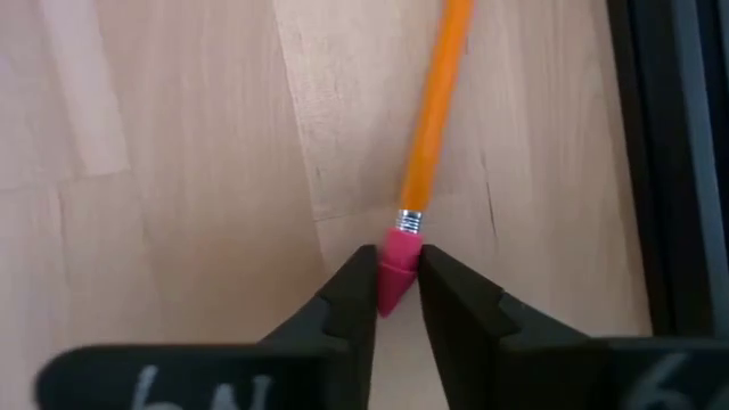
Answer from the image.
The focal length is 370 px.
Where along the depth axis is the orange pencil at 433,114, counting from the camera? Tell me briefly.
The distance between the lens and the orange pencil at 433,114 is 10 cm.
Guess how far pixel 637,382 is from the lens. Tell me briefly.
Pixel 637,382 has a depth from the camera of 3 cm.
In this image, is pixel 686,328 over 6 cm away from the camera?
yes
